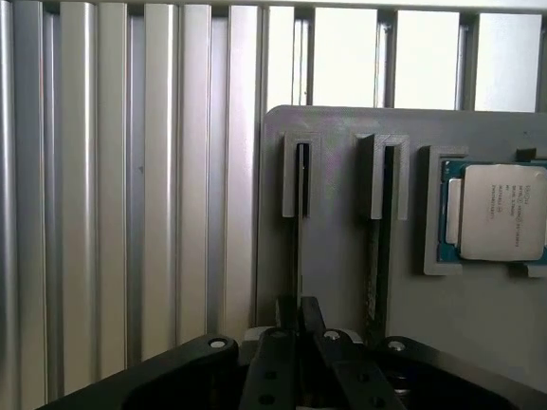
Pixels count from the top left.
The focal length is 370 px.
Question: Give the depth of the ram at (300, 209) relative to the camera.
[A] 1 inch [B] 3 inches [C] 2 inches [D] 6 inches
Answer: D

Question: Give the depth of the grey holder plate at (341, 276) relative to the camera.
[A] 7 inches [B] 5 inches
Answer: A

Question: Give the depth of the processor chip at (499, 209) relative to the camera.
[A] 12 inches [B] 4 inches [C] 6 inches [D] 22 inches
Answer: C

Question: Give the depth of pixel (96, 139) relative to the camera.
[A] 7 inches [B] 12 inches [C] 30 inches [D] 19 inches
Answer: A

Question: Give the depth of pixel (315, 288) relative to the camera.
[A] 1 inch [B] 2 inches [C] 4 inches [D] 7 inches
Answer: D

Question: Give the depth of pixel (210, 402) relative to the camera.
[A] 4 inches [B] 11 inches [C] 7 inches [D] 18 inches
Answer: A

